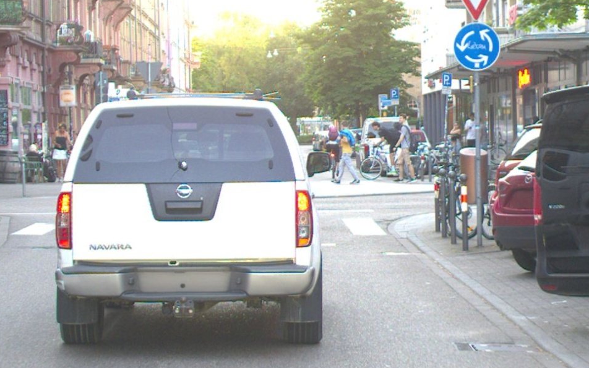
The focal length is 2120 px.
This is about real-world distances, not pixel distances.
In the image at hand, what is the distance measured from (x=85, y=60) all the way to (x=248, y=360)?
6095cm

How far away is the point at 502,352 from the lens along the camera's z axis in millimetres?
15344

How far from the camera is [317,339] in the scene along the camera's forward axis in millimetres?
14779

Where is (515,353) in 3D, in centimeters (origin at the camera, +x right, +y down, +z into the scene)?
(157, 120, 1510)

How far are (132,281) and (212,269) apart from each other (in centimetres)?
55

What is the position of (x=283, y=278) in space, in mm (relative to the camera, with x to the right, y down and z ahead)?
(-71, 609, 13862)

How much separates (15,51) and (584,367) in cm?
4901

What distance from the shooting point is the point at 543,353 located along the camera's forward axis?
595 inches

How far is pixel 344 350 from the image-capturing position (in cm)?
1504

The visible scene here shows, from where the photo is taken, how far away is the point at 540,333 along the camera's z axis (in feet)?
53.8

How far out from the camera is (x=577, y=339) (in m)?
15.8

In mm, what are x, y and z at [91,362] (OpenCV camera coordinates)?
(-1354, 1182, 14162)

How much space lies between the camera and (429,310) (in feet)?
60.2

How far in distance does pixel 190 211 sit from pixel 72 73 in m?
61.2

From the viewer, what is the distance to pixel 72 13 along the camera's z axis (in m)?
76.2

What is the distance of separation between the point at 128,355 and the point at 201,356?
0.52 m

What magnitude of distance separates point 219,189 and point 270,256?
555mm

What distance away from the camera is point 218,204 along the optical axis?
13954 millimetres
